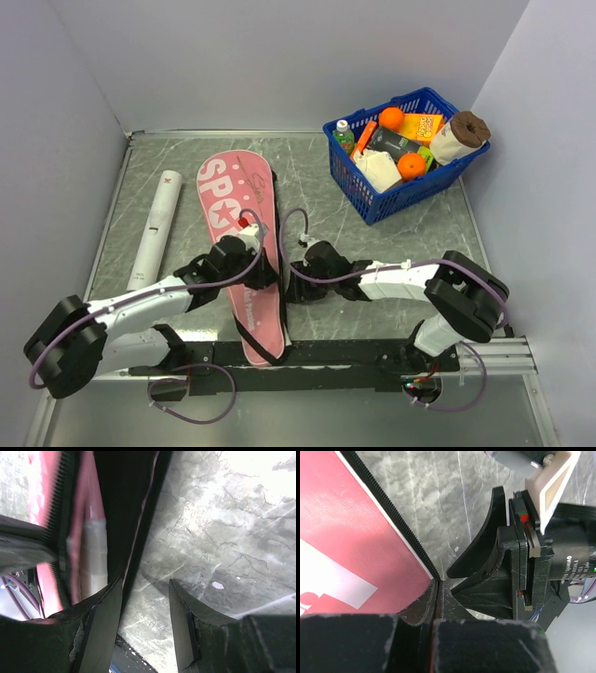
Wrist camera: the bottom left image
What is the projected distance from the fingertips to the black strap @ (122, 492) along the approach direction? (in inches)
1.7 in or so.
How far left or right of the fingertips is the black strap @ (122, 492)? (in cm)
Something like 1.6 cm left.
